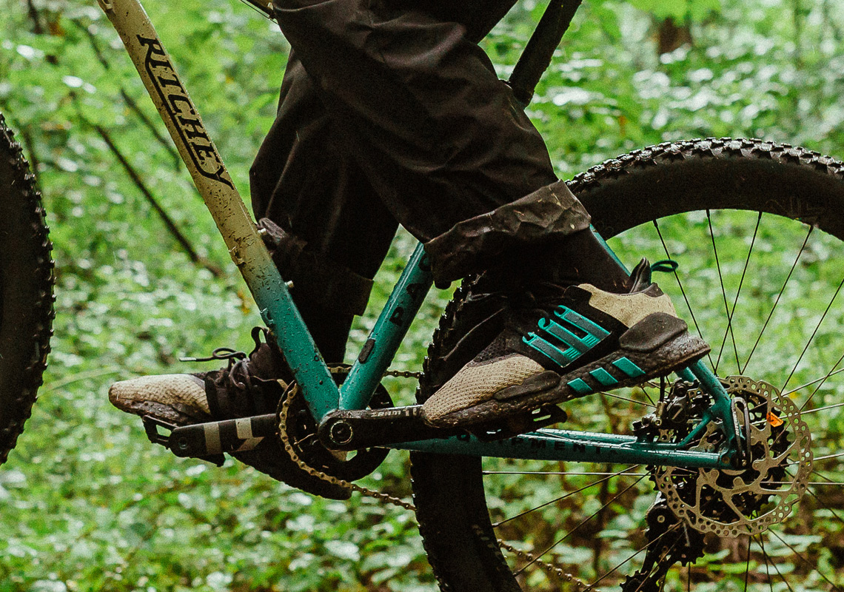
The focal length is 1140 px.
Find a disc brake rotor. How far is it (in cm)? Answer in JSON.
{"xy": [751, 482], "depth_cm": 122.0}
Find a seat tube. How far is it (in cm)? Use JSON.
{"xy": [387, 332], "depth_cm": 119.7}
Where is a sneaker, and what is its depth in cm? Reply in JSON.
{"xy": [566, 351], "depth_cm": 107.4}
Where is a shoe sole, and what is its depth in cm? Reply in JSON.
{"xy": [580, 382], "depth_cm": 106.6}
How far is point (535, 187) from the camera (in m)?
1.063
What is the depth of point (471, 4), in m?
1.100
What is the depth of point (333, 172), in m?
1.237
